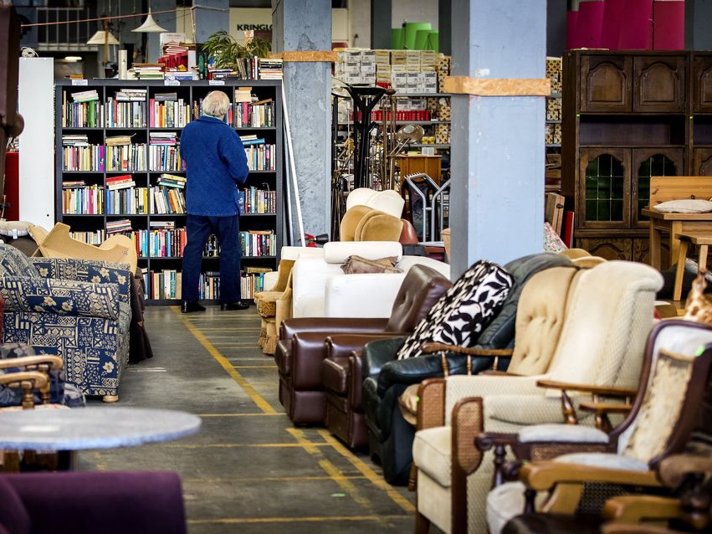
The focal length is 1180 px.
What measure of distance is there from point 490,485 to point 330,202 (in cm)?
857

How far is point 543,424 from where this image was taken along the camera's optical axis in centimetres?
383

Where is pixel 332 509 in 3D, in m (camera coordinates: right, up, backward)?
(-0.09, -0.96, -4.69)

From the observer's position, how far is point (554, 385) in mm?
4029

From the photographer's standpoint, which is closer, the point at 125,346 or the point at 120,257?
the point at 125,346

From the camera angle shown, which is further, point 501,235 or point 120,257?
point 120,257

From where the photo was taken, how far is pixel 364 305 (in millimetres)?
7004

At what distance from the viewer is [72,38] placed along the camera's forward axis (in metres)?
25.2

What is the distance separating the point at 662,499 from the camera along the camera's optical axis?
9.60ft

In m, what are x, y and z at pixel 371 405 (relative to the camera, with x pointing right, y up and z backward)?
(0.07, -0.61, -5.21)

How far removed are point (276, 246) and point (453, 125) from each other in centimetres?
545

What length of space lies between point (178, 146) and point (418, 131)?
11.6 ft

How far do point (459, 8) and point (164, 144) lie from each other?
19.4 feet

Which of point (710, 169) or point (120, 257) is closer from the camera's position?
point (120, 257)

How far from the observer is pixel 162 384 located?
7522 mm

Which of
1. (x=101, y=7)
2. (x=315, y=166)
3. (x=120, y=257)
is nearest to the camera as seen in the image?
(x=120, y=257)

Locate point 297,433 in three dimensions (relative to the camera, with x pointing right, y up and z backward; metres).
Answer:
(-0.31, -0.87, -6.17)

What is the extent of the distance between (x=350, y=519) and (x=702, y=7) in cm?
1131

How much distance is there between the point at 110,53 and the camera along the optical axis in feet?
80.0

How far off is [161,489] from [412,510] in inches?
76.4

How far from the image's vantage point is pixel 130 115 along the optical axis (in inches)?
463

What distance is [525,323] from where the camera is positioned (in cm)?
488

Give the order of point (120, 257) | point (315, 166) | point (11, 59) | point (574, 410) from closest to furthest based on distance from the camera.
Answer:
point (574, 410) < point (11, 59) < point (120, 257) < point (315, 166)
